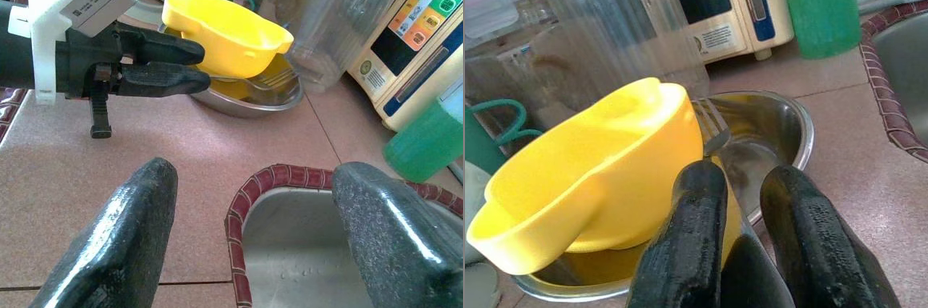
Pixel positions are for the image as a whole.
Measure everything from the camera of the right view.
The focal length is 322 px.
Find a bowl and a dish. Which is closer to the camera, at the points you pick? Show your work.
Bowl: pixel (586, 182), depth: about 11.6 cm
Dish: pixel (786, 136), depth: about 17.7 cm
Depths: 11.6 < 17.7
Closer: bowl
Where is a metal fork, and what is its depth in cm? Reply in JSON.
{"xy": [715, 129], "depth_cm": 20.2}
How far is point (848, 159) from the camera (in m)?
0.17
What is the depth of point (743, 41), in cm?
32.6
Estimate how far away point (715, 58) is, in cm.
34.6
